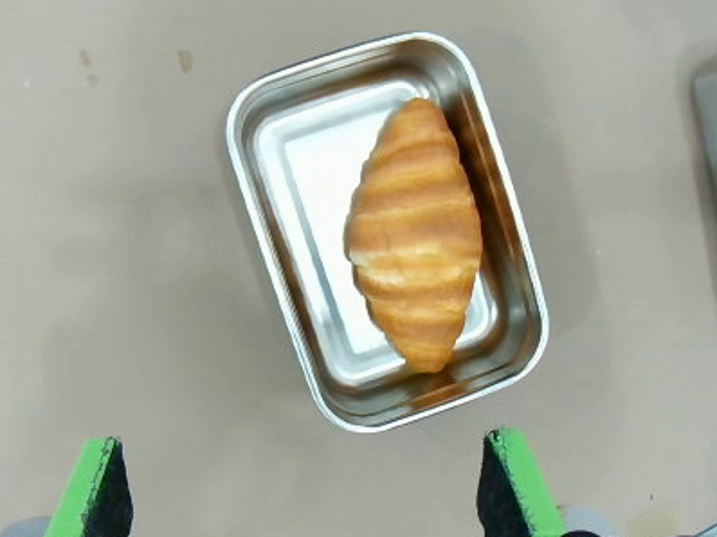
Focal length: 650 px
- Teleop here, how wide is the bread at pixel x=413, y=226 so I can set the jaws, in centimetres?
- 6.8cm or so.
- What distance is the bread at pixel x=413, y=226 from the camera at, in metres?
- 0.322m.
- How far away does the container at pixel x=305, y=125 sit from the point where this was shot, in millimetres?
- I'd say 356mm.
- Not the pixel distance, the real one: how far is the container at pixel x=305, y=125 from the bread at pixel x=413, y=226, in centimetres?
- Around 8.5cm.
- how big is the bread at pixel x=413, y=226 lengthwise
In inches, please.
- That's around 4.9in.
